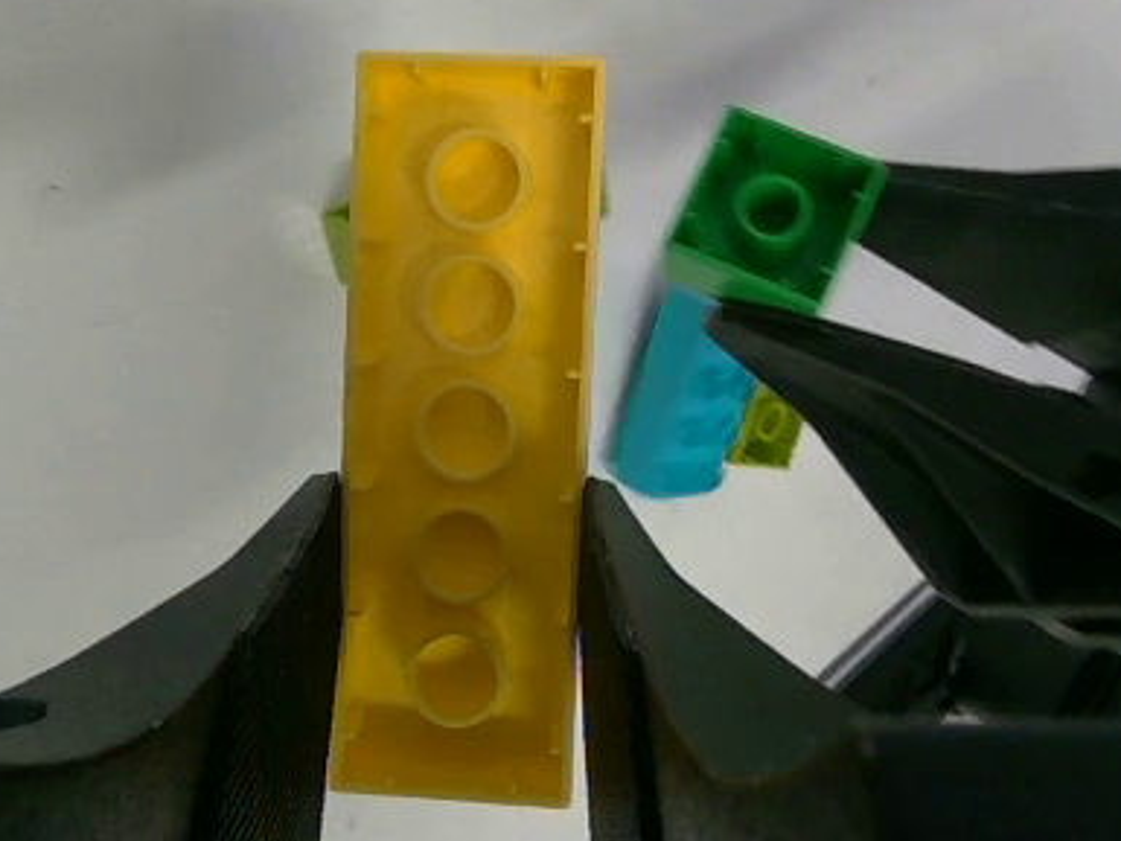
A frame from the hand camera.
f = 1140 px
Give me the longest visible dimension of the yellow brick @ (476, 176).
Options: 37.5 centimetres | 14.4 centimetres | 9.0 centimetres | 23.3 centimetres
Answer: 9.0 centimetres
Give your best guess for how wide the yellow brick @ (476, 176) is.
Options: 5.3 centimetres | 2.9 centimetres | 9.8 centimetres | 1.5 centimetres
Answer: 2.9 centimetres
